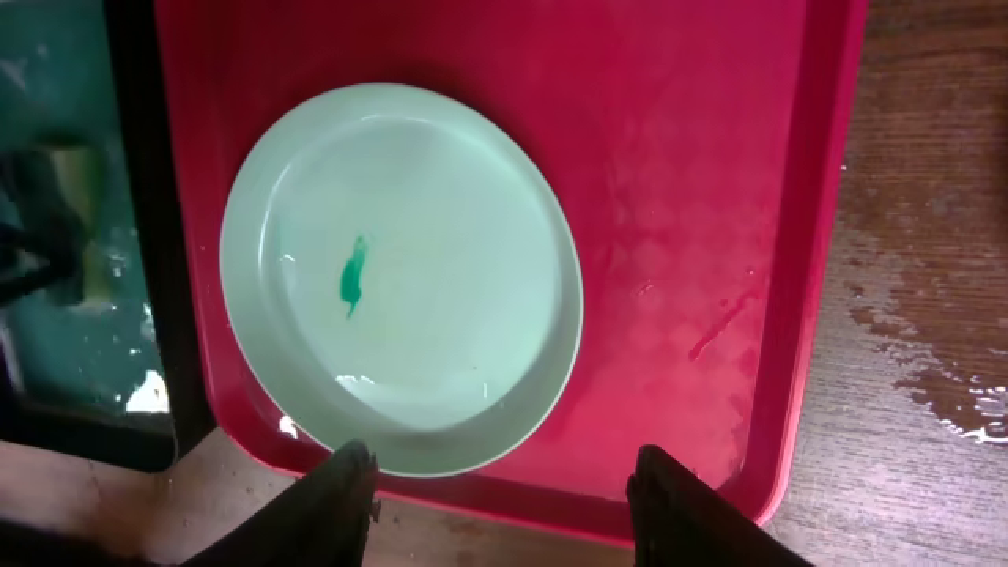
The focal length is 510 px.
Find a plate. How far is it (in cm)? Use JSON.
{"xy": [402, 274], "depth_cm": 25.7}
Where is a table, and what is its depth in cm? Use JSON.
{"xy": [930, 237], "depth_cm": 19.2}
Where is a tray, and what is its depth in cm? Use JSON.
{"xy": [678, 189], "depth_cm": 21.3}
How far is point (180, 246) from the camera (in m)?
0.268
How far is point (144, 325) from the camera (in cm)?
31.1
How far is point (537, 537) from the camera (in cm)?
27.1
